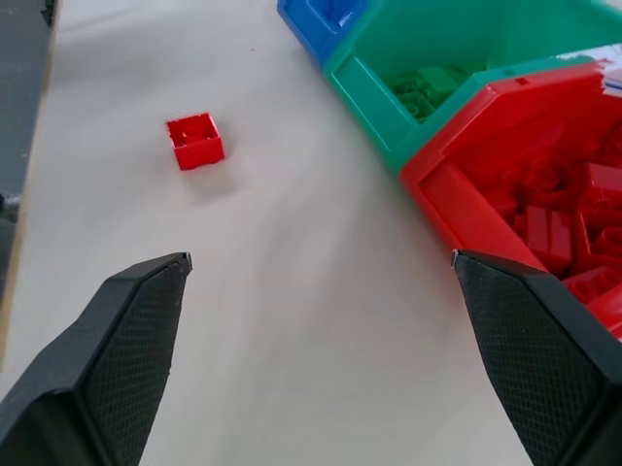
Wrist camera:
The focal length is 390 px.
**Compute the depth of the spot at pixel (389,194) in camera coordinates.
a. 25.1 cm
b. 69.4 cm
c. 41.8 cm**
a

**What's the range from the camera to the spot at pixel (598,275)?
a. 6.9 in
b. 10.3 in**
a

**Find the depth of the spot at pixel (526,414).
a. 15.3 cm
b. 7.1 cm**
b

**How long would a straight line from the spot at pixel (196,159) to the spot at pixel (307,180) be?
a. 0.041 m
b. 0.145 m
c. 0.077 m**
c

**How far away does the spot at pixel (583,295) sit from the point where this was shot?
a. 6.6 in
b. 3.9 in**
a

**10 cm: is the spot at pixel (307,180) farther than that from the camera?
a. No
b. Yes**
b

